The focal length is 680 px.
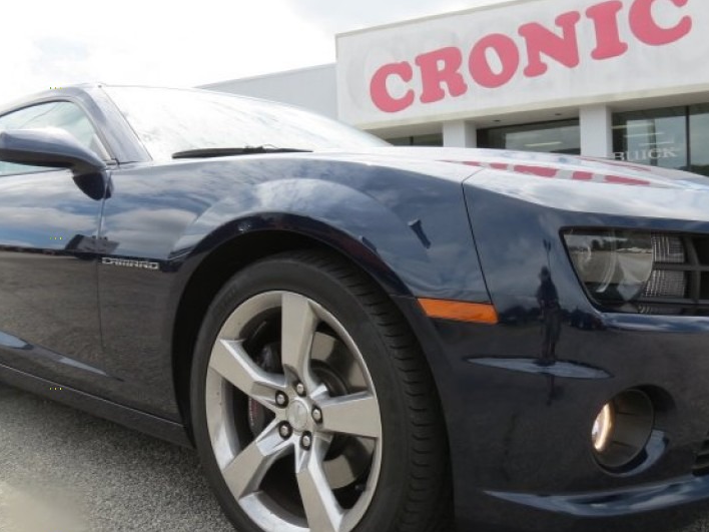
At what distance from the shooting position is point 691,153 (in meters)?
13.8

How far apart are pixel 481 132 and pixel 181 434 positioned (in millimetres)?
14621

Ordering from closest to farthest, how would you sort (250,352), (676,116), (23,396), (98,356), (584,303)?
(584,303)
(250,352)
(98,356)
(23,396)
(676,116)

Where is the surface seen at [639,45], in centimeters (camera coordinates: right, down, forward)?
(532, -411, 1268)

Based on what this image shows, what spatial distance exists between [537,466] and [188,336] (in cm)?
102

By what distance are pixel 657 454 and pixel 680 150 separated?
14.2 metres

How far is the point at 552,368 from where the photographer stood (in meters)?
1.25

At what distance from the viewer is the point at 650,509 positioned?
4.17 feet

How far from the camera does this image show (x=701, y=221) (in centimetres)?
141

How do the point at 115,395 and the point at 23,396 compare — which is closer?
the point at 115,395

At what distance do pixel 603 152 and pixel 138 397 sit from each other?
522 inches

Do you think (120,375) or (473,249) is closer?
(473,249)

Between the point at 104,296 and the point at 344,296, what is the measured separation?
0.89 metres

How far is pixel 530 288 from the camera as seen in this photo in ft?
4.20

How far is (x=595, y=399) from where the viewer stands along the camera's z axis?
125cm

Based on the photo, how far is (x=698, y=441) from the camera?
1333 millimetres

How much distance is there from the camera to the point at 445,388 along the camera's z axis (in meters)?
1.33

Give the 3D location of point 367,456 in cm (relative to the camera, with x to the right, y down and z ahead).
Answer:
(3, 44, 157)

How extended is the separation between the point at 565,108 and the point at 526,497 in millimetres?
13583

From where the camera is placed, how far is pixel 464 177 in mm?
1426

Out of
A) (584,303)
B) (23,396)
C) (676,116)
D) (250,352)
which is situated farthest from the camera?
(676,116)

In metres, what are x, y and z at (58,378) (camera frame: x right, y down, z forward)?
(-0.98, 0.37, 2.27)
